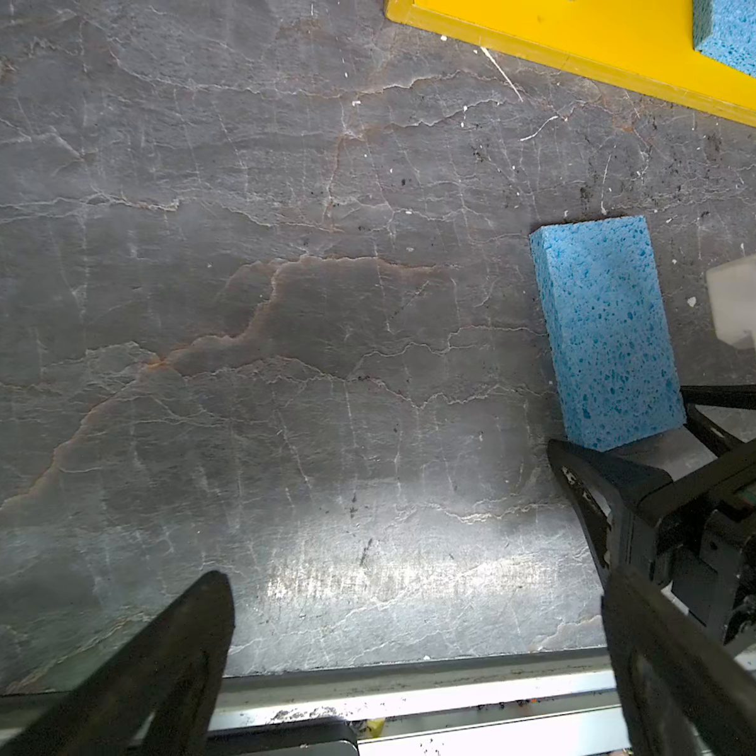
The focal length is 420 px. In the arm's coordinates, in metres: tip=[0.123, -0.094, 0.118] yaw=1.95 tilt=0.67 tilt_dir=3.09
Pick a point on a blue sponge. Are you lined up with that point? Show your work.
Blue sponge: pixel (595, 261)
Going straight down, the gripper lands at: (346, 507)
Error right in the image ≈ 0.132 m
Error up in the image ≈ 0.122 m
Image right, in the arm's axes = (cos(yaw), sin(yaw)) = (cos(1.95), sin(1.95)) = (-0.370, 0.929)
Image up, in the arm's axes = (-sin(yaw), cos(yaw)) = (-0.929, -0.370)
Move = error right * image right + error up * image up = 0.132 * (-0.370, 0.929) + 0.122 * (-0.929, -0.370) = (-0.162, 0.077) m
Target = tip + move = (0.123, -0.094) + (-0.162, 0.077) = (-0.039, -0.017) m
Distance to move = sqrt((-0.162)^2 + 0.077^2) = 0.179 m
Lined up (within 0.02 m)? 0.179 >= 0.02, so no
